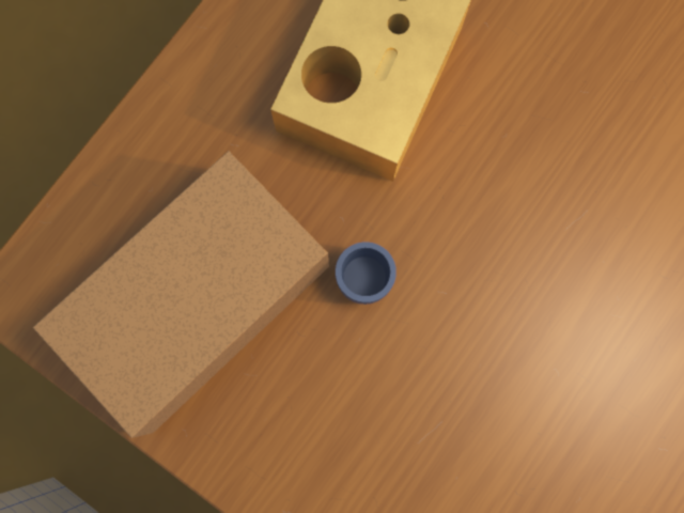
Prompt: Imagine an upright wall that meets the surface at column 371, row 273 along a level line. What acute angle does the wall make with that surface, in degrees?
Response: 90

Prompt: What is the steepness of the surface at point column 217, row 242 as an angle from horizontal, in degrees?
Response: 0

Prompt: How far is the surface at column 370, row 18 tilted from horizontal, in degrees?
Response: 0

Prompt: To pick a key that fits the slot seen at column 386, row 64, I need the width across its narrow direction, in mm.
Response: 10

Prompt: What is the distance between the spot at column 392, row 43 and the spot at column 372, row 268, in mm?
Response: 190

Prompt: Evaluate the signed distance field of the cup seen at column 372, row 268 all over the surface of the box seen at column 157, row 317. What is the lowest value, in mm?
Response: 7

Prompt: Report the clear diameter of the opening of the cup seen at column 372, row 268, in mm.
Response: 40

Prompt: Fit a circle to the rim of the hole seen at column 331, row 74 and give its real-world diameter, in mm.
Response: 50

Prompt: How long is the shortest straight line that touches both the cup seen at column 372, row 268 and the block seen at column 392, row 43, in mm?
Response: 65

